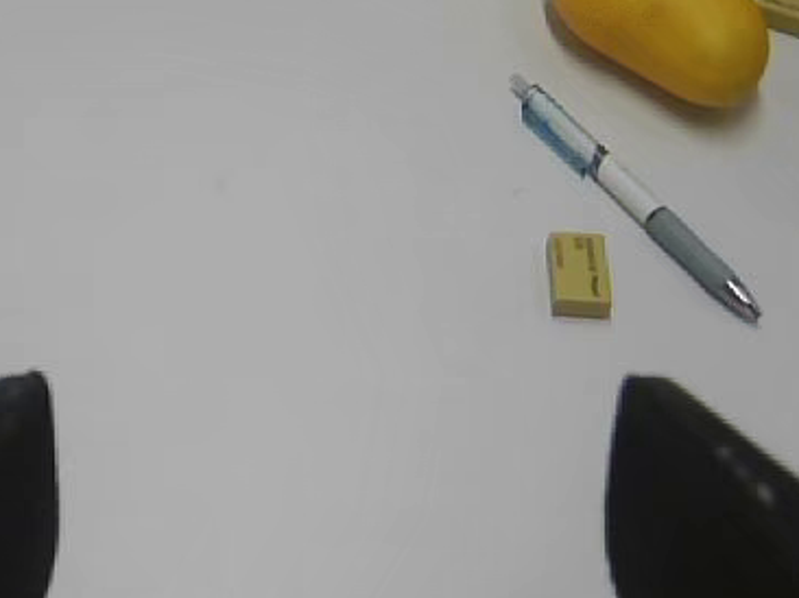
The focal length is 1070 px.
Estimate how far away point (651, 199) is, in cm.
43.6
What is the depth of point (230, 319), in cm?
41.3
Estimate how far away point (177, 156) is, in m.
0.47
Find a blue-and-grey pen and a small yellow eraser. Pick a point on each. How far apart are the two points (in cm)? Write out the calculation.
Blue-and-grey pen: pixel (549, 121), depth ≈ 46.8 cm
Small yellow eraser: pixel (577, 267), depth ≈ 41.2 cm
Offset across the image ≈ 5.8 cm
Depth offset = 46.8 − 41.2 = 5.6 cm
Straight-line distance = √(offset across the image² + depth offset²) = √(5.8² + 5.6²) = 8.1 cm
